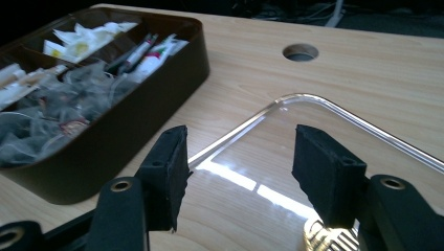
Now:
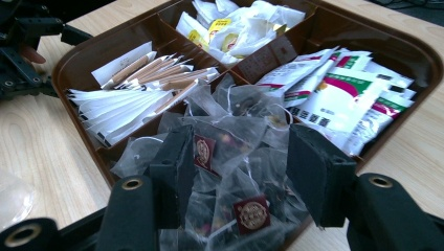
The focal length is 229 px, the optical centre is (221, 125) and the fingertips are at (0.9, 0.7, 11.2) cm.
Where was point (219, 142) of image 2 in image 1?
[55, 99]
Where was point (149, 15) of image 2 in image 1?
[13, 46]
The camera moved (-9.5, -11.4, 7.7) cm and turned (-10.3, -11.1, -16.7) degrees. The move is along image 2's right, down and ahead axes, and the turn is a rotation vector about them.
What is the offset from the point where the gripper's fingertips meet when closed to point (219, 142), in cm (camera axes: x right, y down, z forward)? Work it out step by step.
In image 1: (55, 99)
Lens distortion: small
Without the rotation = (55, 99) rotated by (10.3, 11.1, 16.7) degrees = (127, 23)
Disparity in y = 23 - 142 = -119 px
Pixels from centre = 23 - 125 = -102 px
Depth = (focal length * move down - pixels from centre * move ahead) / disparity = (229 * (-11.4) - (-102) * 7.7) / (-119) = (-2610.6 - (-785.4)) / (-119) = -1825.2 / (-119) = 15.3 cm
Right of the camera = (x - centre x) * depth / focal length = (219 - 221) * 15.3 / 229 = -0.1 cm
Down from the camera = (y - centre y) * depth / focal length = (142 - 125) * 15.3 / 229 = 1.1 cm
Offset = (right, down, depth) - fingertips = (-0.1, 1.1, 15.3) - (0.9, 0.7, 11.2) = (-1.0, 0.4, 4.1) cm
If I closed now, would that point be between the fingertips? no
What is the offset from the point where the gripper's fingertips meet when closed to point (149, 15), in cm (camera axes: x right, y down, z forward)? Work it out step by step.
In image 1: (13, 46)
Lens distortion: small
Without the rotation = (13, 46) rotated by (10.3, 11.1, 16.7) degrees = (101, -39)
Disparity in y = -39 - 15 = -54 px
Pixels from centre = -39 - 125 = -164 px
Depth = (focal length * move down - pixels from centre * move ahead) / disparity = (229 * (-11.4) - (-164) * 7.7) / (-54) = (-2610.6 - (-1262.8)) / (-54) = -1347.8 / (-54) = 25.0 cm
Right of the camera ≈ -8.0 cm
Down from the camera ≈ -12.2 cm
Offset = (right, down, depth) - fingertips = (-8.0, -12.2, 25.0) - (0.9, 0.7, 11.2) = (-8.9, -12.9, 13.8) cm
If I closed now, would that point be between the fingertips? no
